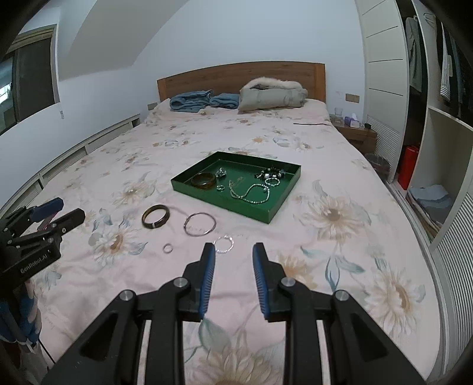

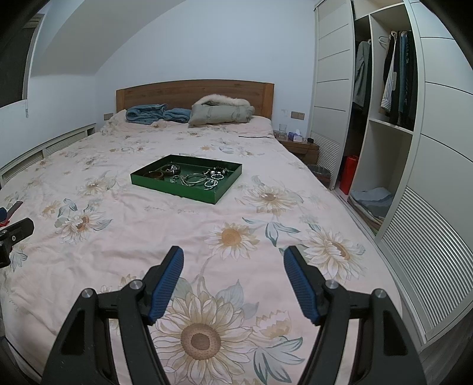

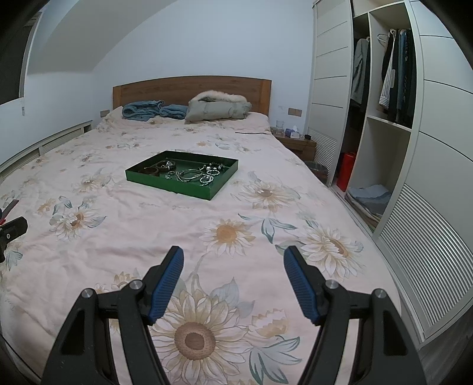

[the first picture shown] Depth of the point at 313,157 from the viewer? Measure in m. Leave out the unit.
0.59
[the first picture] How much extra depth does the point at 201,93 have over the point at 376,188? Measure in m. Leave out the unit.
1.07
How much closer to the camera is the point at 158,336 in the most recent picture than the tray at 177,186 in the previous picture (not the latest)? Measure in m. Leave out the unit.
0.30
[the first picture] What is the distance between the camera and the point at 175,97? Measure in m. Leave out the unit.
1.50
